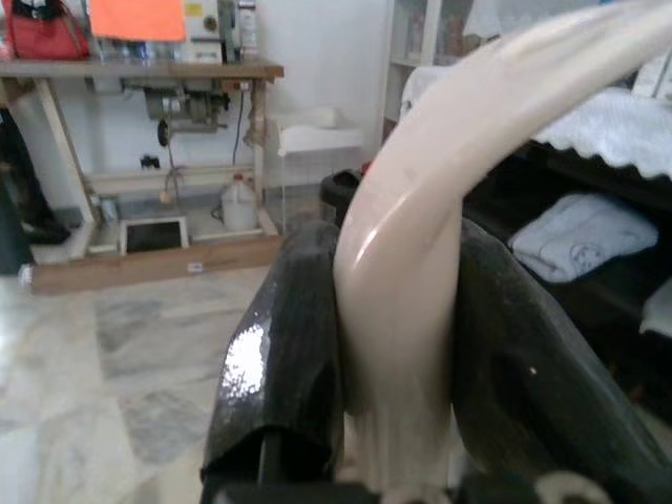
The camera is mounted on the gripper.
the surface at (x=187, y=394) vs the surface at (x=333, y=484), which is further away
The farther one is the surface at (x=187, y=394).

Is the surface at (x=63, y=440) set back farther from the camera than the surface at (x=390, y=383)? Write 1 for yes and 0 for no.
1

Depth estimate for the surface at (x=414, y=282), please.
The depth is 62 millimeters.

